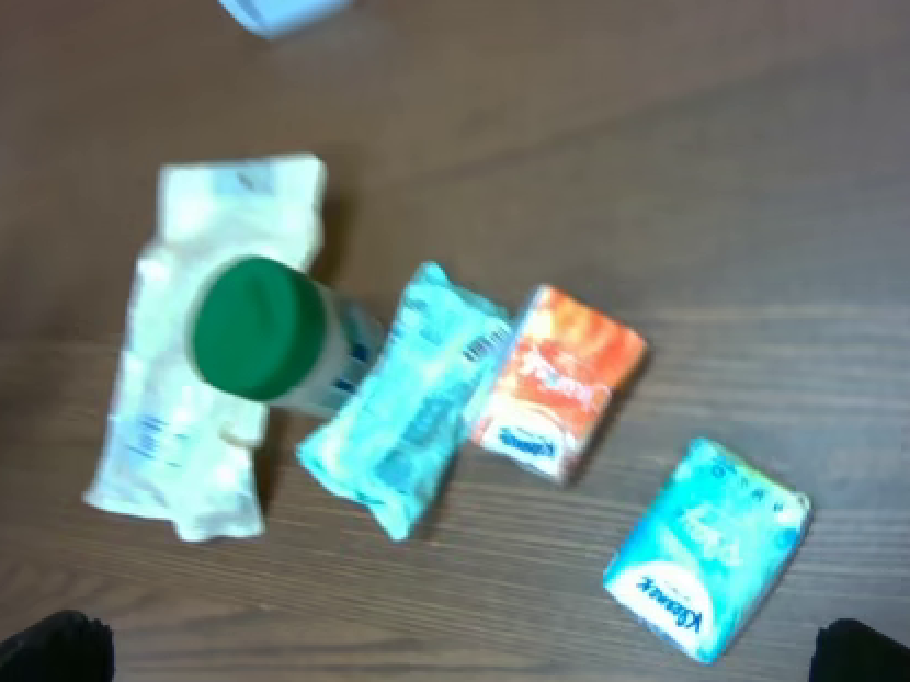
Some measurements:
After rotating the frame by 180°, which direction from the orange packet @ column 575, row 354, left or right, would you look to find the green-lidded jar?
Right
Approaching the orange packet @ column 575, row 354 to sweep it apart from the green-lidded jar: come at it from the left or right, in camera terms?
Left
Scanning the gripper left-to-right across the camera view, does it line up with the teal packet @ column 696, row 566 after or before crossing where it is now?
After
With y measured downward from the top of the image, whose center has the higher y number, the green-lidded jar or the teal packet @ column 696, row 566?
The teal packet
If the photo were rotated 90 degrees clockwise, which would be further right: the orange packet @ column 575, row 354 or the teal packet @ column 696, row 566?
The orange packet
